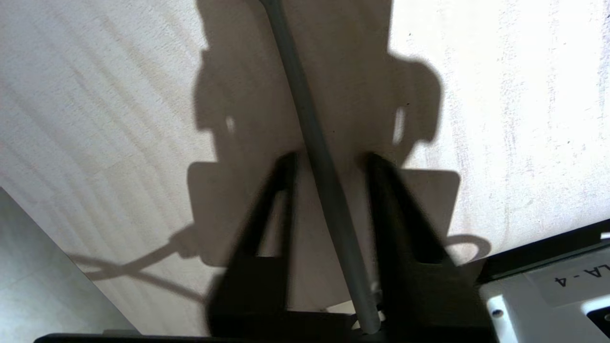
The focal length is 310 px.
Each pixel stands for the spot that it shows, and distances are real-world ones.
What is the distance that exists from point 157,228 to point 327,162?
0.275ft

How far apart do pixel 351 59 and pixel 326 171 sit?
0.042 metres

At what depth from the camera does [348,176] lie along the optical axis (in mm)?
127

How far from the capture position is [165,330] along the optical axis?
7.02 inches

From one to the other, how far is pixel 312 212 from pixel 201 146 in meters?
0.053

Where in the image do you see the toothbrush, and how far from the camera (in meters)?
(319, 142), 0.117 meters

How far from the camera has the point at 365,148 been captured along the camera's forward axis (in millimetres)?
120

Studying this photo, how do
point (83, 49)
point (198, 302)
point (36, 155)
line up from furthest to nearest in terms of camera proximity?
point (198, 302)
point (36, 155)
point (83, 49)

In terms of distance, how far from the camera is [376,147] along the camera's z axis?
0.394 ft

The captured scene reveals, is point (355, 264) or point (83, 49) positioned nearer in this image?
point (83, 49)

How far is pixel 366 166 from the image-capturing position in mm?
121

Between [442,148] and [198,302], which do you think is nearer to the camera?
[442,148]

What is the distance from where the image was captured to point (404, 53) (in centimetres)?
10.3

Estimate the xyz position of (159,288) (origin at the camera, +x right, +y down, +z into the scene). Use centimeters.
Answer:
(-7.6, 5.9, 16.1)

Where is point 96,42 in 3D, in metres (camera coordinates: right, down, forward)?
(-0.069, -0.045, 0.102)

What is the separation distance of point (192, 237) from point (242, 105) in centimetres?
6.9

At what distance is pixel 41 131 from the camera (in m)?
0.118

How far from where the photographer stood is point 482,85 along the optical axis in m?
0.107
